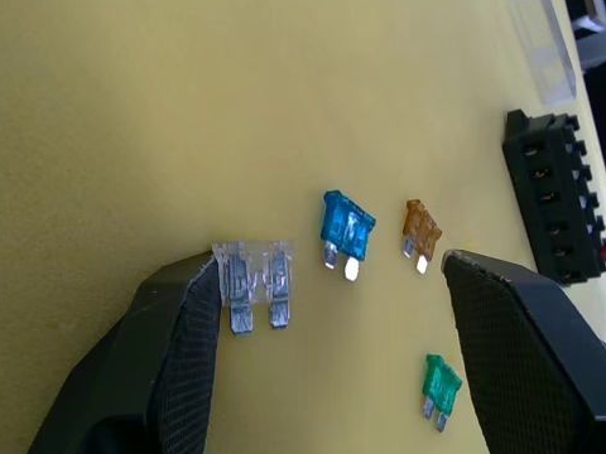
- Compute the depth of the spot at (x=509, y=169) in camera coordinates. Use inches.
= 10.9
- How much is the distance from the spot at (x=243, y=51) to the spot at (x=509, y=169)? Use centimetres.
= 20.6
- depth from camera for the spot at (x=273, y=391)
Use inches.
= 4.1
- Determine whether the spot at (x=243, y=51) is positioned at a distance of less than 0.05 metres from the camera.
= Nope.
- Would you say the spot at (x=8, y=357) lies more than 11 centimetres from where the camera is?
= Nope.
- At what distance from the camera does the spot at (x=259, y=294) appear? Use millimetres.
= 103
